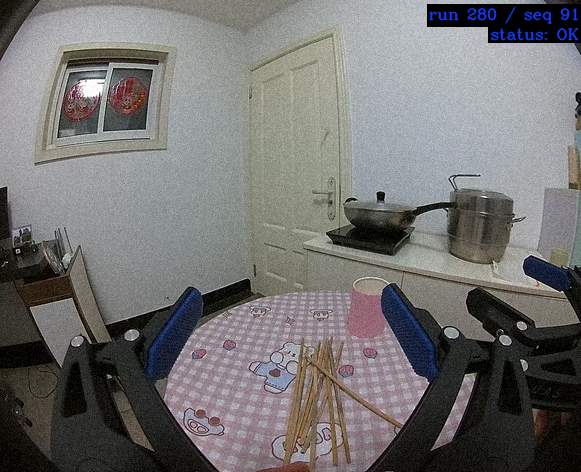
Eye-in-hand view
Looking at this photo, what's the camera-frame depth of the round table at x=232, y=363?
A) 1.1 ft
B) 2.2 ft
A
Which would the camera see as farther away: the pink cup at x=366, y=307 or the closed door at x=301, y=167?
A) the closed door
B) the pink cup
A
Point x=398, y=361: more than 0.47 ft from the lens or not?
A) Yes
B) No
A
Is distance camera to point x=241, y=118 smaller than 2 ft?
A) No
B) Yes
A
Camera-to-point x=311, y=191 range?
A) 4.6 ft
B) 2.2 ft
A
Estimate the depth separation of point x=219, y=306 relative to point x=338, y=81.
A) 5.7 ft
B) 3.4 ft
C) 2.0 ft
C
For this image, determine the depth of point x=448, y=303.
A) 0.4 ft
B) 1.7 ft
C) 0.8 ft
B
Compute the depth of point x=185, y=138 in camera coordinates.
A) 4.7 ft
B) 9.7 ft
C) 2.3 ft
A
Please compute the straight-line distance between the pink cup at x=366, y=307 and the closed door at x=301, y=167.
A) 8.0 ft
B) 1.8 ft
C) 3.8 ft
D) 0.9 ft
C
